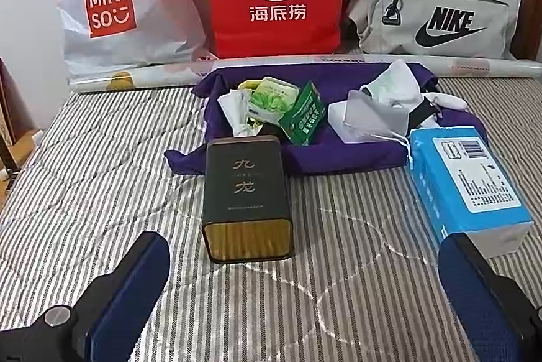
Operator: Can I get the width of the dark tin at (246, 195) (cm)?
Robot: 7.9cm
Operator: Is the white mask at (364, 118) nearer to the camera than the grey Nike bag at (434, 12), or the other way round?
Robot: the white mask
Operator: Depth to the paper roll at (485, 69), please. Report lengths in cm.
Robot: 64.7cm
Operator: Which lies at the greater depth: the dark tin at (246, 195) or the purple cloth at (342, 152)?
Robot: the purple cloth
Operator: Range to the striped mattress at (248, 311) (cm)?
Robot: 31.1cm
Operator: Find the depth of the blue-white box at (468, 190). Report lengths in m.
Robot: 0.353m
